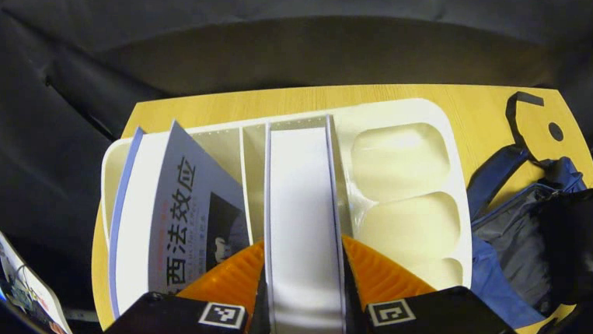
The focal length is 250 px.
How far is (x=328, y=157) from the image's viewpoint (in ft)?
0.446

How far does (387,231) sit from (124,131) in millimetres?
546

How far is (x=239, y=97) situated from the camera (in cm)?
45.8

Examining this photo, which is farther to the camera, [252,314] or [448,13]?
[448,13]

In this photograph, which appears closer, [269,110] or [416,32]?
[416,32]

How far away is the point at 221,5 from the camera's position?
27.0 cm

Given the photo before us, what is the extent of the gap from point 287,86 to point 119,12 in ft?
1.192

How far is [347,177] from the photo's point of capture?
0.633ft

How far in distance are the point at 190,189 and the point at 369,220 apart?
0.448 ft

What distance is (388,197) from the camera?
18.6cm

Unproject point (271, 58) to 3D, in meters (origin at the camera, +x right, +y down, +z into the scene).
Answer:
(-0.043, -0.204, 0.370)

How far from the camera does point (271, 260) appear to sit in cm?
11.2

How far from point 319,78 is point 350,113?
26.1cm

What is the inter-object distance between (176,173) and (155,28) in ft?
1.132

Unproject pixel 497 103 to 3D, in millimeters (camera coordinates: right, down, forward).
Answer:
(433, -136, 380)

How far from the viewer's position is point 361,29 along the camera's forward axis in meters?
0.298

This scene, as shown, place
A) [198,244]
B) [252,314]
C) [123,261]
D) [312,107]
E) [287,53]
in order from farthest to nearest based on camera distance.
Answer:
[312,107], [287,53], [198,244], [123,261], [252,314]

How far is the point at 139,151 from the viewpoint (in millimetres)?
139

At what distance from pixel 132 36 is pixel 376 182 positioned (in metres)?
0.463

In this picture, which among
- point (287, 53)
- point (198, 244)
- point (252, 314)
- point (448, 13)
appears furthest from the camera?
point (287, 53)

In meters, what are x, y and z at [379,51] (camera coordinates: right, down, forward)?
(0.135, -0.208, 0.340)

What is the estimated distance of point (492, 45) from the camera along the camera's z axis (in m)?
0.275

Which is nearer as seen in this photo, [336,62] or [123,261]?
[123,261]
